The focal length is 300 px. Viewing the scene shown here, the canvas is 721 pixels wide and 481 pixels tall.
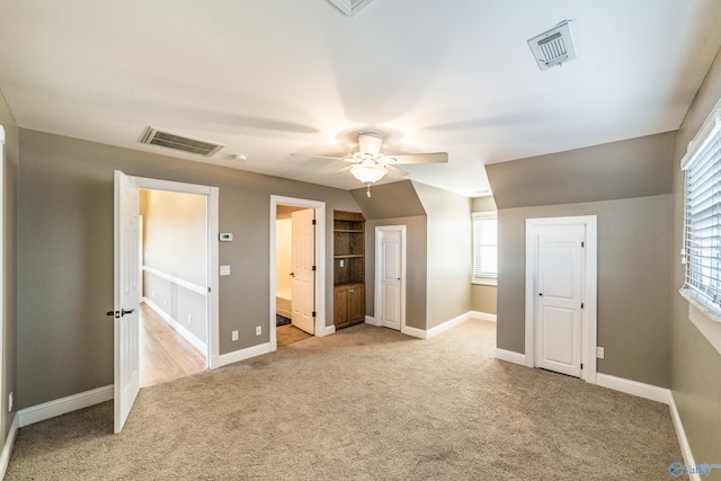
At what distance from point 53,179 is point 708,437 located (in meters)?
5.08

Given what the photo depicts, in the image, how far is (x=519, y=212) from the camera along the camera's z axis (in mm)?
3873

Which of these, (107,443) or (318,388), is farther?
(318,388)

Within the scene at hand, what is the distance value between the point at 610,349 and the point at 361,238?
3931 millimetres

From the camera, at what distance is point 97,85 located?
71.9 inches

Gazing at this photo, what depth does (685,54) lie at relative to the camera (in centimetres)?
151

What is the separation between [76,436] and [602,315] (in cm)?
505

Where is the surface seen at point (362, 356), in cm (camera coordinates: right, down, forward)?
(2, 157, 406)

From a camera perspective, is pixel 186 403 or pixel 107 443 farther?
pixel 186 403

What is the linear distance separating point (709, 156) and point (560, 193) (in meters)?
1.79

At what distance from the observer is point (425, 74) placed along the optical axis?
1.70 metres

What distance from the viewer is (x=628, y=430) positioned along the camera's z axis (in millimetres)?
2479

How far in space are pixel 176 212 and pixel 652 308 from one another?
656 centimetres

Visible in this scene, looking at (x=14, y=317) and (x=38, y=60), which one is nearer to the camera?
(x=38, y=60)

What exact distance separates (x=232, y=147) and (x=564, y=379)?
4.42 metres

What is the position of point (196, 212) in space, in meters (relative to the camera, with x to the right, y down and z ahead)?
(-2.40, -0.41, 4.40)

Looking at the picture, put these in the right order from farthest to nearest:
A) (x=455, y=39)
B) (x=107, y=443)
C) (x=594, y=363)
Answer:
1. (x=594, y=363)
2. (x=107, y=443)
3. (x=455, y=39)

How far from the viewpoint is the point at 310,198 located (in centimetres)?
467

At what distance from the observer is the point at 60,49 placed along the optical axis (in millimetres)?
1482

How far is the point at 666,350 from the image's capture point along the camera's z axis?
296 centimetres

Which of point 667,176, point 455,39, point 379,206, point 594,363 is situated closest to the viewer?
point 455,39

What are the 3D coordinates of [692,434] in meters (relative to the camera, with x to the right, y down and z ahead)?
(2.25, 1.31, 2.04)

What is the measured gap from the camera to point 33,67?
1637 mm
